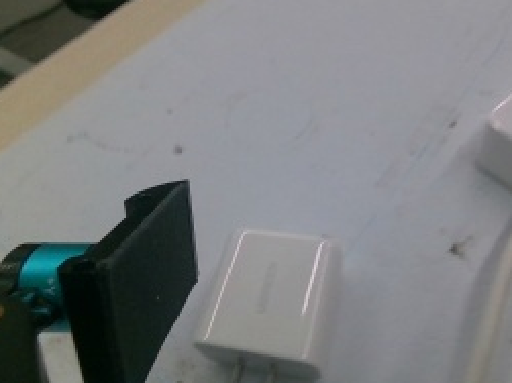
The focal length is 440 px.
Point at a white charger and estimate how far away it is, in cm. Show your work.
Location: (264, 322)
Edge pixels: (207, 308), (330, 330)
Size in the image = sqrt((330 - 207)**2 + (330 - 308)**2) = 125 px
True size ~ 4.5 cm
Depth = focal length * true size / size in the image = 440 * 4.5 / 125 = 15.8 cm
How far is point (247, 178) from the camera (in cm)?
22.8
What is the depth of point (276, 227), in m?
0.21
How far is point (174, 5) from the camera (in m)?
0.34
